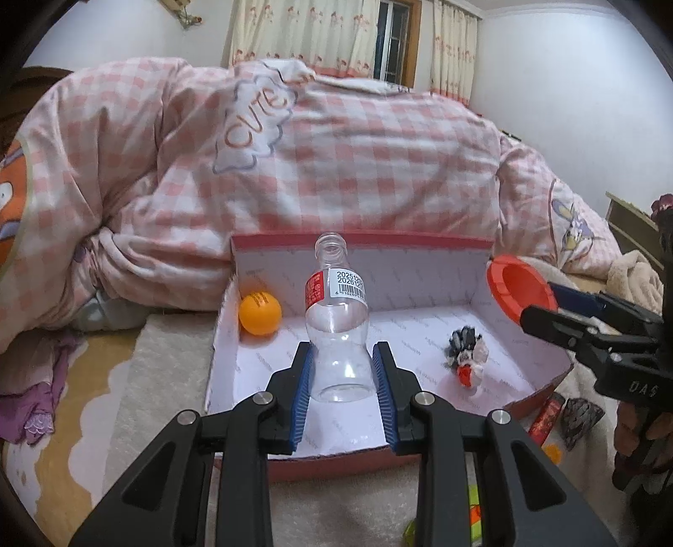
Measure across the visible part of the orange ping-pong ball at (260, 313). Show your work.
Actual size ≈ 3.9 cm
Opposite edges: (260, 291), (260, 335)
Size in the image = 335 - 291 = 44 px
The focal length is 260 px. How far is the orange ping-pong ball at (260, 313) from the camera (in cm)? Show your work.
Distance from the camera = focal length × actual size / size in the image = 260 × 3.9 / 44 = 23.0 cm
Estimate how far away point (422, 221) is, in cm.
25.5
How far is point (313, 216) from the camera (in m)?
0.219
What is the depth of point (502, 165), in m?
0.401
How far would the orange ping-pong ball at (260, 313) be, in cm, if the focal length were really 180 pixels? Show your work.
Distance from the camera = focal length × actual size / size in the image = 180 × 3.9 / 44 = 16.0 cm
